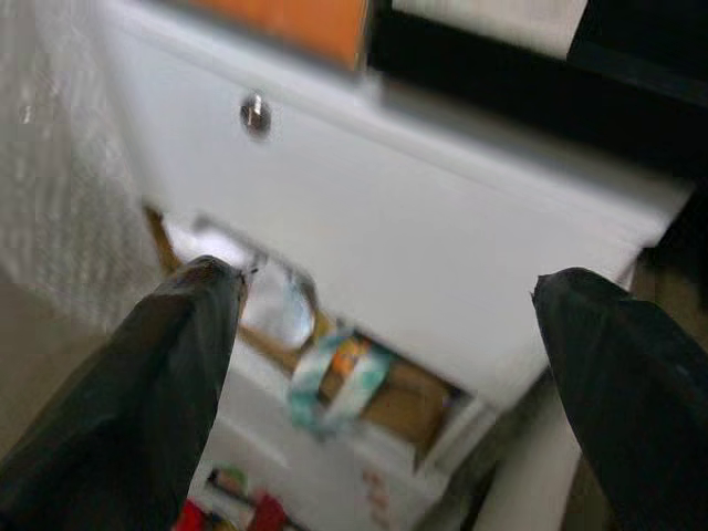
what's the gap in depth from the spot at pixel x=485, y=280 to the spot at pixel x=206, y=497
496 millimetres.
please estimate depth for the small round metal knob at x=257, y=114
260 millimetres.
Which object, the spot at pixel x=402, y=395 or the spot at pixel x=221, y=151, has more distance to the camera?
The spot at pixel x=402, y=395.
Compare the spot at pixel x=375, y=177 with the spot at pixel x=543, y=291: which one is closer to the camera?
The spot at pixel x=543, y=291.
Estimate the distance from the camera to the spot at pixel x=353, y=123.
230 millimetres.
how far away is the spot at pixel x=485, y=280 from the small round metal knob at x=257, y=114
159 millimetres.
